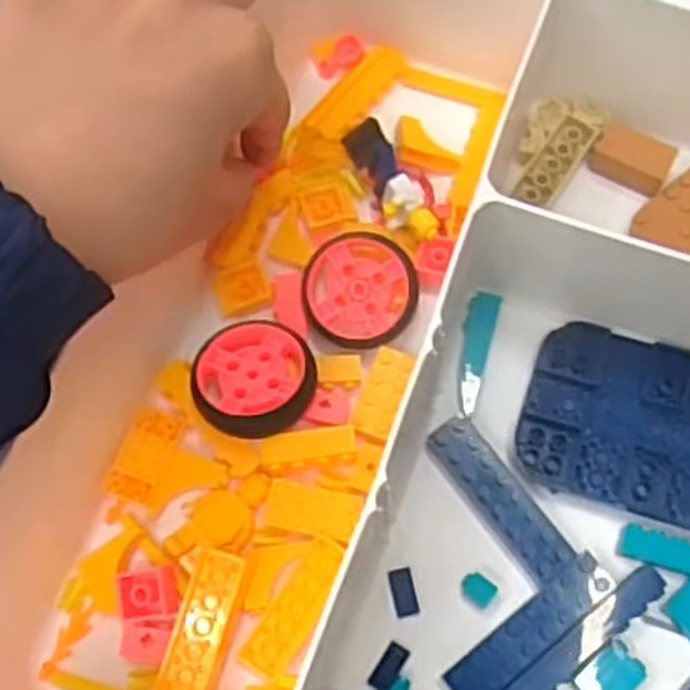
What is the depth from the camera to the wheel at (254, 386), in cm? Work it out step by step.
Edge pixels: (189, 378), (317, 378)
Physical size across the view ≈ 4.4 cm
Size in the image = 317 − 189 = 128 px
Focal length ≈ 940 px
Distance = focal length × physical size ÷ size in the image = 940 × 4.4 ÷ 128 = 32.3 cm
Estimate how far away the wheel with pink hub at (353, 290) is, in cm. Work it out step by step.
Edge pixels: (301, 290), (419, 290)
Physical size across the view ≈ 4.3 cm
Size in the image = 419 − 301 = 118 px
Distance = focal length × physical size ÷ size in the image = 940 × 4.3 ÷ 118 = 34.3 cm
